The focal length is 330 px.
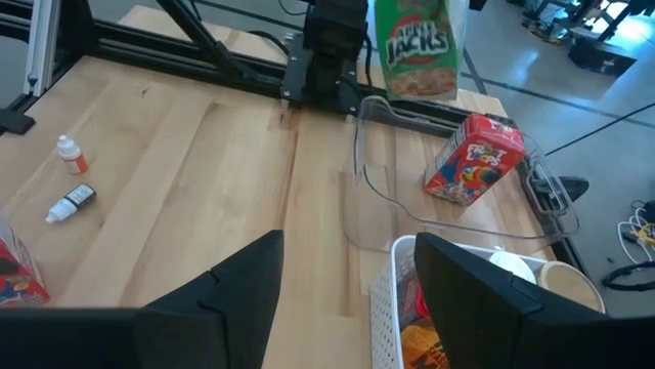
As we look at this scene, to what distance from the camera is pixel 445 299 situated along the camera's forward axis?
85mm

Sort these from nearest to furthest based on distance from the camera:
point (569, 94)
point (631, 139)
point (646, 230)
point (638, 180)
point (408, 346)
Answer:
point (408, 346) < point (646, 230) < point (638, 180) < point (631, 139) < point (569, 94)

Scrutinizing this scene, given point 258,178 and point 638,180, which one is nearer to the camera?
point 258,178

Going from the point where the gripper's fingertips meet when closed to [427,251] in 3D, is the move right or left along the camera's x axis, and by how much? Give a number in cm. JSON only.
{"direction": "right", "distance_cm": 1.9}

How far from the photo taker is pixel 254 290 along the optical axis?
76mm

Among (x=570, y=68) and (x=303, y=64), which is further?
(x=570, y=68)

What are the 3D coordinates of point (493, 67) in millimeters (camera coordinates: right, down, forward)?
(1523, -1072, 2967)

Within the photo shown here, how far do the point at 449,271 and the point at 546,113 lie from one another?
3173 mm

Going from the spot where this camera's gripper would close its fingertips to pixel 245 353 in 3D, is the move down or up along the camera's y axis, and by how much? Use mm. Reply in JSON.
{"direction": "down", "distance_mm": 18}

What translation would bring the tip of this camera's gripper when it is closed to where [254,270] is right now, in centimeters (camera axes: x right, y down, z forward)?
(-2.7, 0.1, -3.3)

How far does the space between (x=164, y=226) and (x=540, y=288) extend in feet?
1.182

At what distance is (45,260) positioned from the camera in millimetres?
305

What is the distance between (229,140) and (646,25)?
5447mm

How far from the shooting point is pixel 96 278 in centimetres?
30.6

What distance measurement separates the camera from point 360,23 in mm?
438

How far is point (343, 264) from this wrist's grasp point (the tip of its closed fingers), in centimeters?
27.8

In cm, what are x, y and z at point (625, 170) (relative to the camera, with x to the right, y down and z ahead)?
(216.9, -11.3, 236.5)

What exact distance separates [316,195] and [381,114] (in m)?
0.214

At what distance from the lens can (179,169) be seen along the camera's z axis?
0.405 metres

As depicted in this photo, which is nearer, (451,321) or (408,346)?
(451,321)

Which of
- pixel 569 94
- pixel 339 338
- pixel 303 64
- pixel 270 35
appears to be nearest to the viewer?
pixel 339 338

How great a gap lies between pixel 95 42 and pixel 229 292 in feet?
1.915

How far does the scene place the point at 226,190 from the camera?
0.403m

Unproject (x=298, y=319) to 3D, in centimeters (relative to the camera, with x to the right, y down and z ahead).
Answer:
(-2.6, 13.1, 32.8)

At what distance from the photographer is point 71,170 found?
14.24 inches

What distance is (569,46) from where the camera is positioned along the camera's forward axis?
370.7cm

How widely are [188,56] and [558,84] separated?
3.560 m
